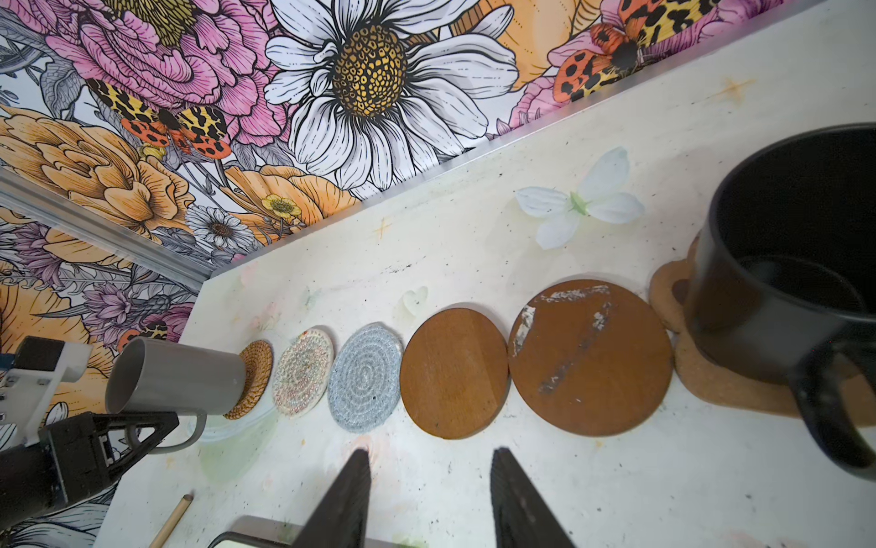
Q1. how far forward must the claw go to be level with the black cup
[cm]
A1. About 3.8 cm.

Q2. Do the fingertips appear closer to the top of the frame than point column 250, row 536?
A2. Yes.

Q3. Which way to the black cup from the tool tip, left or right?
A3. Right.

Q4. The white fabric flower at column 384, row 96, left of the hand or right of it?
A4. Left, judging by the image.

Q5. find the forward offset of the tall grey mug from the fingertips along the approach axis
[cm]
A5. About 20.8 cm, forward only.

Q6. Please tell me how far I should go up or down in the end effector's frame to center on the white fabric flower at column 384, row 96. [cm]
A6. It's 11.7 cm up.

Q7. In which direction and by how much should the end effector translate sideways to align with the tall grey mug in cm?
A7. 29.1 cm left, approximately.

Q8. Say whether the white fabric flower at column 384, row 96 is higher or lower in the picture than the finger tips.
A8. The white fabric flower at column 384, row 96 is higher in the picture.

